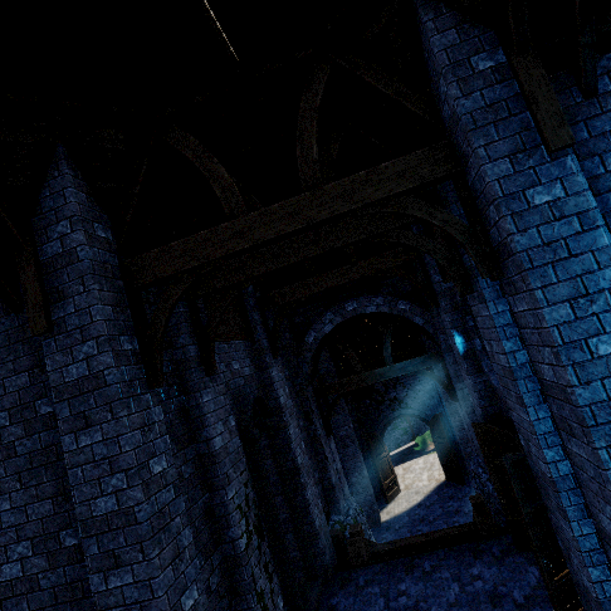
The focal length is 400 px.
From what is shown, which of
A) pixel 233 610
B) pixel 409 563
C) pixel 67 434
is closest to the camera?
pixel 67 434

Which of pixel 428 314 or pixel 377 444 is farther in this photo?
pixel 377 444

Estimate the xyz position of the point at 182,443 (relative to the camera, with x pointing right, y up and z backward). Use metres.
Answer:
(-1.78, -2.00, -6.00)

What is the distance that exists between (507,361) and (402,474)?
20466 mm

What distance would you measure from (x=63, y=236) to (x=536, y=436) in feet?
21.4

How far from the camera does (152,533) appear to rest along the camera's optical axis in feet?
14.6

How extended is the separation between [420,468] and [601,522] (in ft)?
70.3

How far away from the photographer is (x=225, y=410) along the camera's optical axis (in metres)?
7.00

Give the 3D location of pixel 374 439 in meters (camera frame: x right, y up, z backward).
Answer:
(3.56, -6.85, -20.92)

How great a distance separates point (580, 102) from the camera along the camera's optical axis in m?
4.00

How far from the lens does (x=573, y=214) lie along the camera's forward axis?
370 cm

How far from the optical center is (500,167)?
385 centimetres

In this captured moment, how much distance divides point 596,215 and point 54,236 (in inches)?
229

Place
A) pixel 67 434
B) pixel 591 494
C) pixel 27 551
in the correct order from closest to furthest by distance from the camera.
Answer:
1. pixel 591 494
2. pixel 67 434
3. pixel 27 551

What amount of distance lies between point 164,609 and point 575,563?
5289 mm

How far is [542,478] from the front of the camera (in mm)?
5722

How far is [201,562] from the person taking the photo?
5.58 metres

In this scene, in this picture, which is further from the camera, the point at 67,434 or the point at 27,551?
the point at 27,551

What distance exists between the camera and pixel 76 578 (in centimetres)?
482

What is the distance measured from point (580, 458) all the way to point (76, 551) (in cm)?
561

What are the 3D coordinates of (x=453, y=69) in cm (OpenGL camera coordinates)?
(152, 242, -400)

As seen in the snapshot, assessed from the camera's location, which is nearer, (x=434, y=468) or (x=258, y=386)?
(x=258, y=386)

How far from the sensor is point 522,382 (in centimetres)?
544
